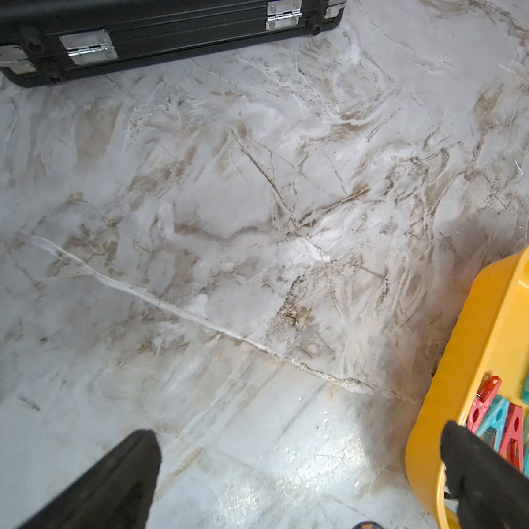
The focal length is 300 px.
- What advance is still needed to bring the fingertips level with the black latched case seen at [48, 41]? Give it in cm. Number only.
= 19.2
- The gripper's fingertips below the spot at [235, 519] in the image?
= no
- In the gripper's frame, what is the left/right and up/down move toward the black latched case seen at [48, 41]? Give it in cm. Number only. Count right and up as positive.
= (-17.7, 13.0)
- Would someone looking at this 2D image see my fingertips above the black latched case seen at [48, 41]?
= no
